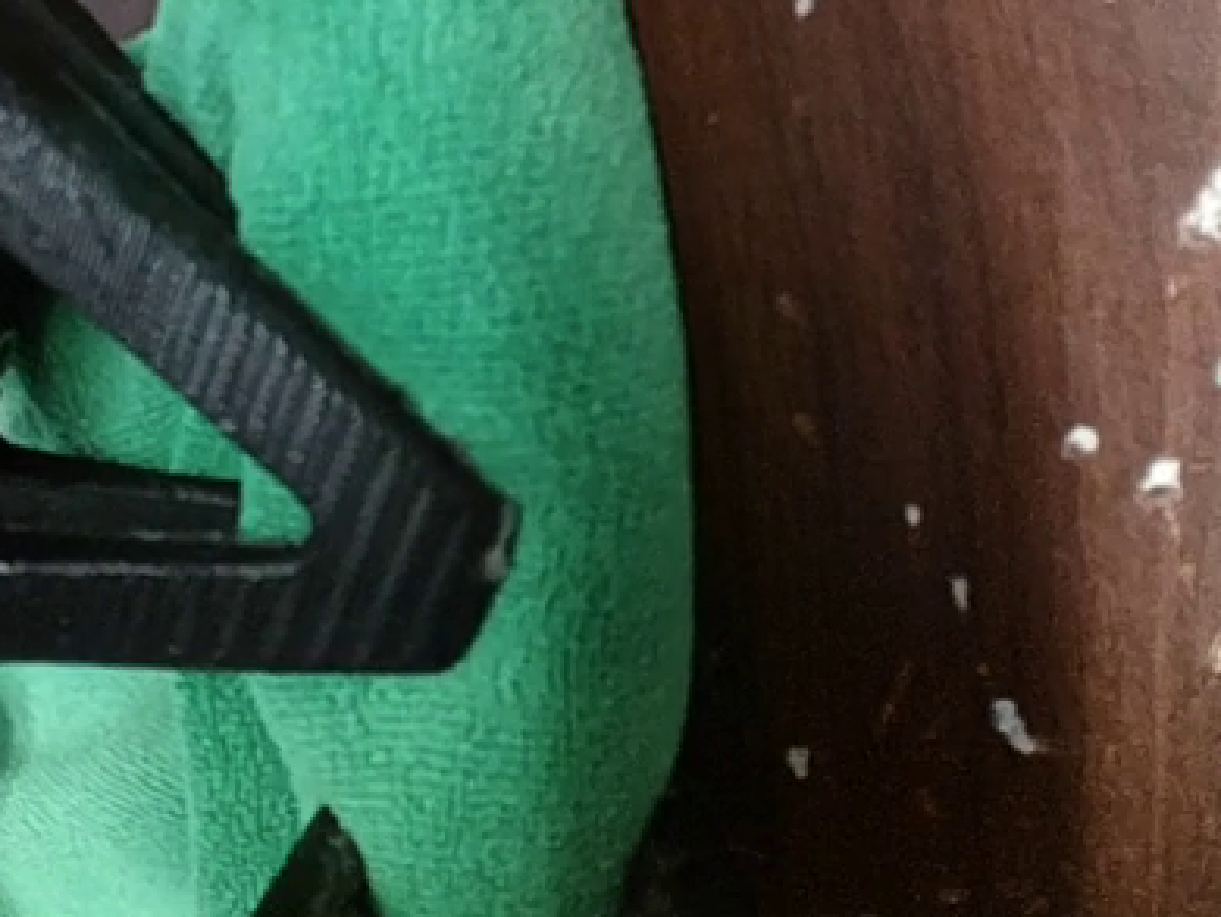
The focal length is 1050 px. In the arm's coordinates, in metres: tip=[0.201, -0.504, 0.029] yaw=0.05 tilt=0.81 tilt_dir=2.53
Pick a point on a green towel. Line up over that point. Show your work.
Green towel: pixel (389, 39)
Spot straight below the gripper: (581, 804)
Error right in the picture ≈ 0.005 m (as if seen from straight overhead; perspective puts the point's pixel left of the landing spot)
Error up in the picture ≈ 0.073 m
Picture right, in the arm's axes = (cos(yaw), sin(yaw)) = (cos(0.05), sin(0.05)) = (0.999, 0.050)
Picture up, in the arm's axes = (-sin(yaw), cos(yaw)) = (-0.050, 0.999)
Move = error right * picture right + error up * picture up = 0.005 * (0.999, 0.050) + 0.073 * (-0.050, 0.999) = (0.001, 0.073) m
Target = tip + move = (0.201, -0.504) + (0.001, 0.073) = (0.202, -0.431) m
Distance to move = sqrt(0.001^2 + 0.073^2) = 0.073 m
Lined up before the move (within 0.02 m)? 0.073 >= 0.02, so no
